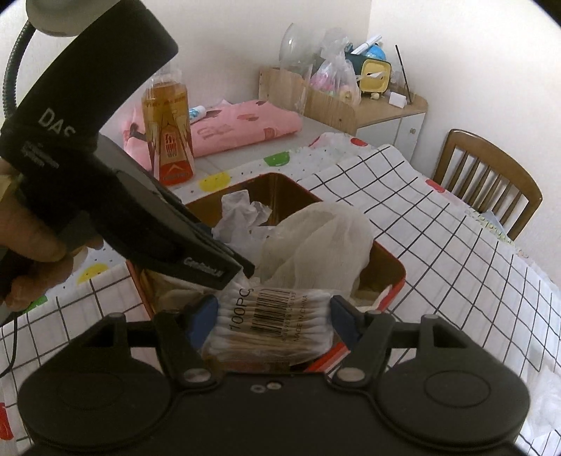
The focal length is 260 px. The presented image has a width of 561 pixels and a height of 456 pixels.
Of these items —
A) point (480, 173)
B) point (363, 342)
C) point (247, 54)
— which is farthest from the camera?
point (480, 173)

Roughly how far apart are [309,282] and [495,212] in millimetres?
978

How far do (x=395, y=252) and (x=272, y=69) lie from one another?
1.961 ft

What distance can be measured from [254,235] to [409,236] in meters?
0.223

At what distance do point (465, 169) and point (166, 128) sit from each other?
104.1 centimetres

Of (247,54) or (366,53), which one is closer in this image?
(247,54)

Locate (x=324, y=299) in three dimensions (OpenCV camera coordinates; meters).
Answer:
(0.027, 0.033, 0.139)

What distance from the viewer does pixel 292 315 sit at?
13.6 cm

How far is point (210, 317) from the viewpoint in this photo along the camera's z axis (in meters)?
0.116

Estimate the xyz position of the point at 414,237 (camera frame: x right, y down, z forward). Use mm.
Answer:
(185, -2, 315)

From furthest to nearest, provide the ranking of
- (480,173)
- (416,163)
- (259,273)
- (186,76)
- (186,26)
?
1. (416,163)
2. (480,173)
3. (186,76)
4. (186,26)
5. (259,273)

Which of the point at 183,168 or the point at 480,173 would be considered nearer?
the point at 183,168

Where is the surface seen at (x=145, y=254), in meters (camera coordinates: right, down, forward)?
(-0.049, 0.006, 0.090)

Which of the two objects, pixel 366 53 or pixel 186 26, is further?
pixel 366 53

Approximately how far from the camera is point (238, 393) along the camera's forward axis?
2.01 inches

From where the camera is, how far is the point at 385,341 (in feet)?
0.235

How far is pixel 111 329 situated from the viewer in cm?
7.4

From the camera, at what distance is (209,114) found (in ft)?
1.889

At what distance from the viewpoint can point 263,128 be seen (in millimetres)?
464

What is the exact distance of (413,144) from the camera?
3.054 feet

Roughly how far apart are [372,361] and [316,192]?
32.0cm

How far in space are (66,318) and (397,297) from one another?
351mm

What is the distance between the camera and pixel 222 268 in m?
0.131
